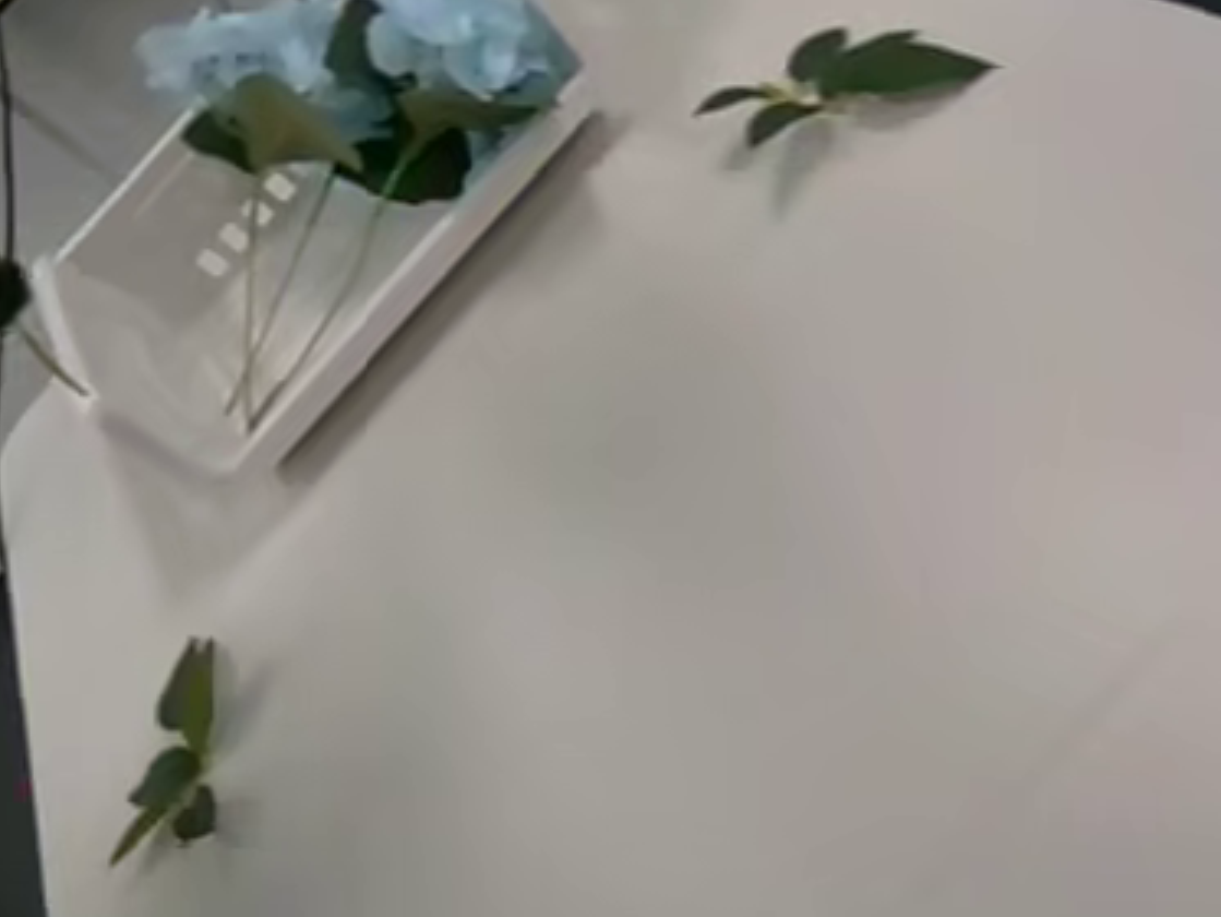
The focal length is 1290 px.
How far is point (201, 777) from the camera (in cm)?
67.6
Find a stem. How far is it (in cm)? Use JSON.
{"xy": [243, 388], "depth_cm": 86.1}
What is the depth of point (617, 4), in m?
0.876
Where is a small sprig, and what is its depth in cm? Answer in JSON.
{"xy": [823, 73], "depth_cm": 68.8}
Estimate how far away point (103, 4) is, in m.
2.120
